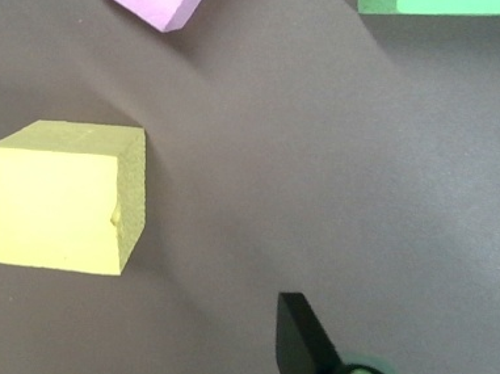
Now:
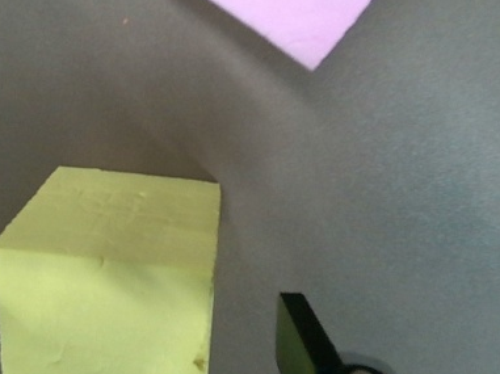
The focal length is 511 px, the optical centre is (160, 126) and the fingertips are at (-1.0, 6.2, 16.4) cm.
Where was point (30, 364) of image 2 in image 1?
[11, 228]
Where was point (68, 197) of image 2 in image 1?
[41, 131]
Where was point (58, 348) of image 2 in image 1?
[28, 215]
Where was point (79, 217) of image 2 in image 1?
[45, 138]
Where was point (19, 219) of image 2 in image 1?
[7, 138]
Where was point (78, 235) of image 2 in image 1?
[42, 144]
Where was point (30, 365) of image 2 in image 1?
[11, 229]
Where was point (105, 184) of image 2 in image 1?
[67, 127]
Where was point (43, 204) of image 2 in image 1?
[24, 133]
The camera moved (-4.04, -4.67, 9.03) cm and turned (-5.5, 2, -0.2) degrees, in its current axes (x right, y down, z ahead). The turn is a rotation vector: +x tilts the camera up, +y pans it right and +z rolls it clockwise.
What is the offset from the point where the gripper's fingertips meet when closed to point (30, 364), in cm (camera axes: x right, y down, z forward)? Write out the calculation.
In image 1: (11, 228)
Lens distortion: small
Without the rotation = (11, 228) rotated by (5.5, -2, 0.2) degrees = (-7, 178)
Shift in y = 178 - 364 = -186 px
Pixels from centre = 178 - 126 = 52 px
Depth = (focal length * move down - pixels from centre * move ahead) / shift = (511 * (-4.67) - 52 * 9.03) / (-186) = (-2386.37 - 469.56) / (-186) = -2855.93 / (-186) = 15.4 cm
Right of the camera = (x - centre x) * depth / focal length = (30 - 160) * 15.4 / 511 = -3.9 cm
Down from the camera = (y - centre y) * depth / focal length = (364 - 126) * 15.4 / 511 = 7.2 cm
Offset = (right, down, depth) - fingertips = (-3.9, 7.2, 15.4) - (-1.0, 6.2, 16.4) = (-2.9, 1.0, -1.0) cm
Between the fingers? maybe
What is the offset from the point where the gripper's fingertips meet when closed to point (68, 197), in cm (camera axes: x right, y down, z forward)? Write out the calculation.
In image 1: (41, 131)
Lens distortion: small
Without the rotation = (41, 131) rotated by (5.5, -2, 0.2) degrees = (22, 81)
Shift in y = 81 - 197 = -116 px
Pixels from centre = 81 - 126 = -45 px
Depth = (focal length * move down - pixels from centre * move ahead) / shift = (511 * (-4.67) - (-45) * 9.03) / (-116) = (-2386.37 - (-406.35)) / (-116) = -1980.02 / (-116) = 17.1 cm
Right of the camera = (x - centre x) * depth / focal length = (68 - 160) * 17.1 / 511 = -3.1 cm
Down from the camera = (y - centre y) * depth / focal length = (197 - 126) * 17.1 / 511 = 2.4 cm
Offset = (right, down, depth) - fingertips = (-3.1, 2.4, 17.1) - (-1.0, 6.2, 16.4) = (-2.1, -3.8, 0.7) cm
Between the fingers? no
